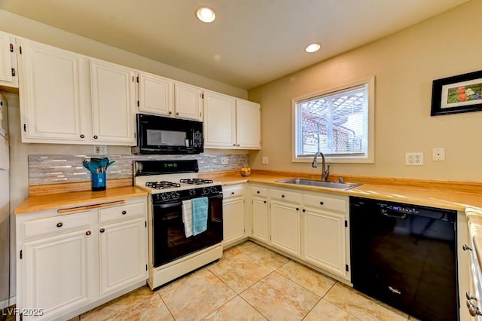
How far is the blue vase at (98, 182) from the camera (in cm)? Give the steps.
Endpoints: (98, 172), (98, 191)
Real span ~ 18.2 cm
Span in the image = 191 - 172 = 19 px
Focal length ~ 200 px
Distance from the camera = focal length * real span / span in the image = 200 * 18.2 / 19 = 191.6 cm
